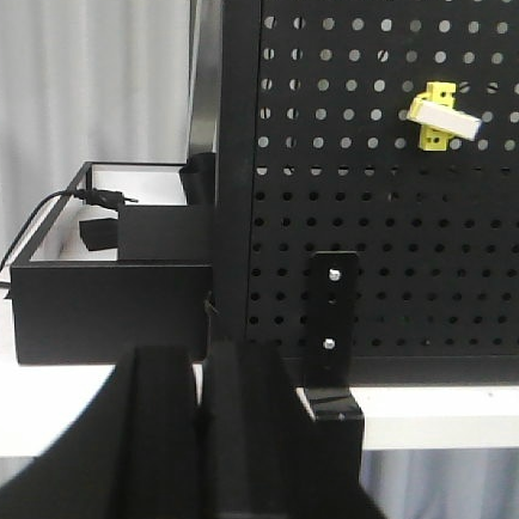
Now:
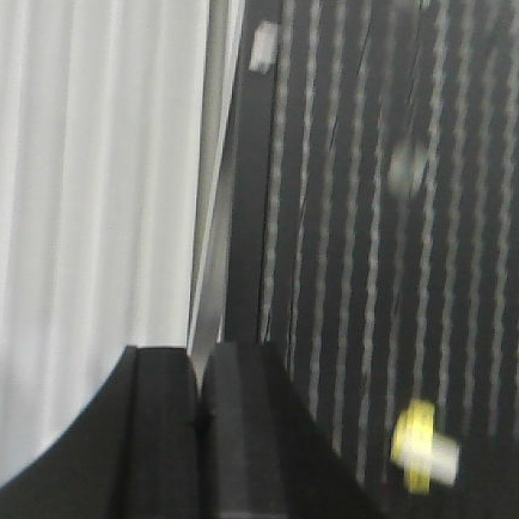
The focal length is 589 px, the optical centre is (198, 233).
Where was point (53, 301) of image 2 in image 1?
[46, 73]
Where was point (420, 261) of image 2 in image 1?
out of view
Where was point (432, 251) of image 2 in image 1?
out of view
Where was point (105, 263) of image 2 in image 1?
[96, 27]
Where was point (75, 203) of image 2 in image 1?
out of view
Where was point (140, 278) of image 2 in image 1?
[135, 42]
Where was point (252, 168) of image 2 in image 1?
out of view
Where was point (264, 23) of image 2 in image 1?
out of view
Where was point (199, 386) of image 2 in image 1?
on the gripper
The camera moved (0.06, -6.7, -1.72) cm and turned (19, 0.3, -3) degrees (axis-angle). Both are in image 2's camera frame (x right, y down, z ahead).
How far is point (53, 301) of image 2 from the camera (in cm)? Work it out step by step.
Same point in image 1: (46, 73)
Lens distortion: small
Corrected for the turn = (46, 73) rotated by (-19, -0.3, 3) degrees = (51, 264)
Disparity in y = 264 − 301 = -37 px
Pixels from centre = 264 − 233 = 31 px
Depth = (focal length × move down − pixels from centre × move ahead) ÷ disparity = (589 × (-6.7) − 31 × (-1.72)) ÷ (-37) = (-3946.3 − (-53.32)) ÷ (-37) = -3892.98 ÷ (-37) = 105.2 cm
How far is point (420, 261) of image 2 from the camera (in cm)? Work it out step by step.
Same point in image 1: out of view, so can't triangulate
Depth by eye ≈ 36.1 cm
